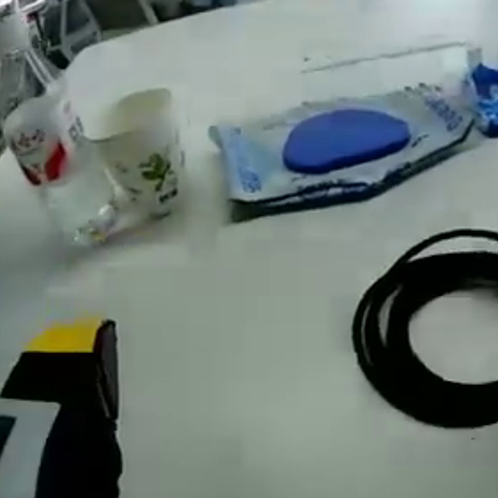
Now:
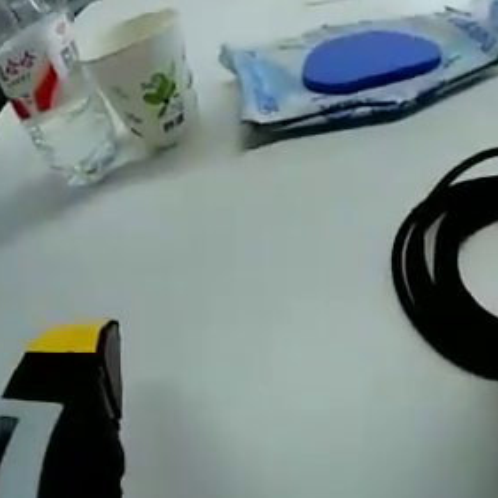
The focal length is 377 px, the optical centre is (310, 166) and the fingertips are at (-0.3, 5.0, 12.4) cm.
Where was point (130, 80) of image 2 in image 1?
[129, 157]
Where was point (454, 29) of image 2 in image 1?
[424, 107]
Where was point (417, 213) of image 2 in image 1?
[377, 286]
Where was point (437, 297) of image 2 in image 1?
[390, 360]
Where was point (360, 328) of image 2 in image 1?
[327, 384]
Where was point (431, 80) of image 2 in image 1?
[399, 160]
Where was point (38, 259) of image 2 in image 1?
[41, 311]
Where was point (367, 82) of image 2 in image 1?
[341, 162]
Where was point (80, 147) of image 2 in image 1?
[83, 212]
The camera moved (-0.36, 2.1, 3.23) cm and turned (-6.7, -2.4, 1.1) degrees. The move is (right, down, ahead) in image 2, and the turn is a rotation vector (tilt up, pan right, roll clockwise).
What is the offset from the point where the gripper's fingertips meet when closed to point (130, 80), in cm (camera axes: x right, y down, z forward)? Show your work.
Match in image 1: (129, 157)
Lens distortion: too large to triangulate
Depth ≈ 20.3 cm
Right of the camera ≈ -10.8 cm
Down from the camera ≈ -5.1 cm
Offset = (right, down, depth) − fingertips = (-10.8, -5.1, 20.3) − (-0.3, 5.0, 12.4) = (-10.5, -10.1, 7.9) cm
Between the fingers? no
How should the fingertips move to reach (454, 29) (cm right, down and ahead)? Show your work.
Match in image 1: (424, 107)
Lens distortion: too large to triangulate
Depth ≈ 28.7 cm
Right of the camera ≈ 12.2 cm
Down from the camera ≈ -11.6 cm
Offset = (right, down, depth) − fingertips = (12.2, -11.6, 28.7) − (-0.3, 5.0, 12.4) = (12.5, -16.6, 16.3) cm
Between the fingers? no
